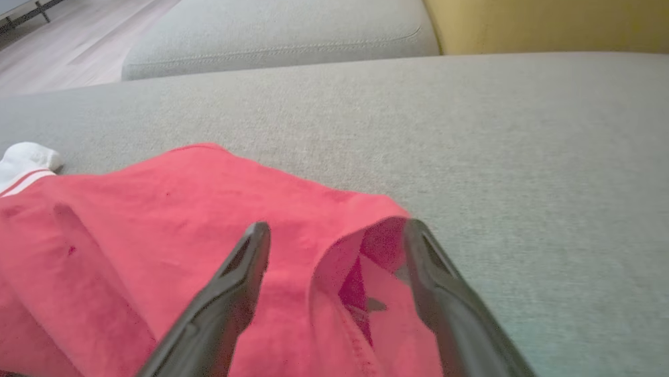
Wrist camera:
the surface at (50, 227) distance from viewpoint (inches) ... 6.1
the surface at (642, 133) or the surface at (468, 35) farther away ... surface at (468, 35)
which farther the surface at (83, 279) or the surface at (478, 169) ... surface at (478, 169)
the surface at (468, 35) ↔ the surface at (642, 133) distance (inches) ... 12.2
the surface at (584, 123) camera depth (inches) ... 9.5
